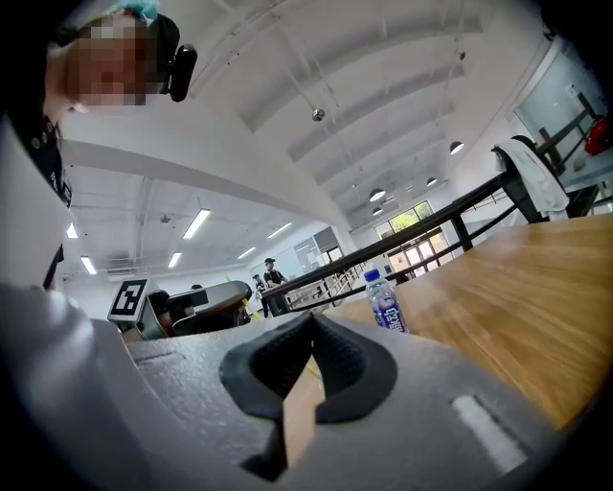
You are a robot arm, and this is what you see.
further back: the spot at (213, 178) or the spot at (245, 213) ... The spot at (245, 213).
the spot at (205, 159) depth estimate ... 116 cm.
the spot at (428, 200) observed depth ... 564 cm.
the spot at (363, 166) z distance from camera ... 470 cm.
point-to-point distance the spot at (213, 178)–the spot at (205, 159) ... 22 cm.
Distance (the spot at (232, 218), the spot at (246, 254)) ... 276 cm.
